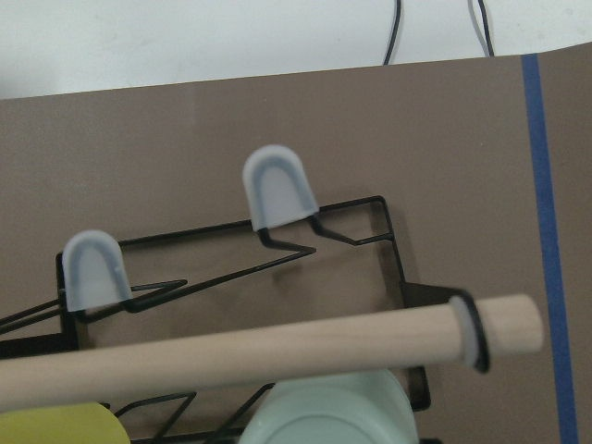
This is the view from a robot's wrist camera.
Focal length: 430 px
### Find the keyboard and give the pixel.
No keyboard in view, so I can't say.

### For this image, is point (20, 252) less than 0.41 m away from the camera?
Yes.

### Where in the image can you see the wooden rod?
(232, 355)

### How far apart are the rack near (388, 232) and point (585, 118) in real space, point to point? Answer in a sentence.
The actual distance between the rack near (388, 232) and point (585, 118) is close to 0.14 m.

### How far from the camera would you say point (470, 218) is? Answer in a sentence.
Seen from the camera, point (470, 218) lies at a depth of 0.28 m.

